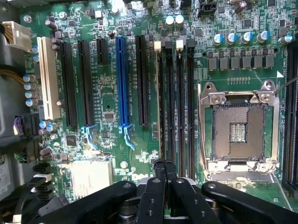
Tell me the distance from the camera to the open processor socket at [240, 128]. 18.4 cm
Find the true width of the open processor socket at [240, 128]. 7.7 cm
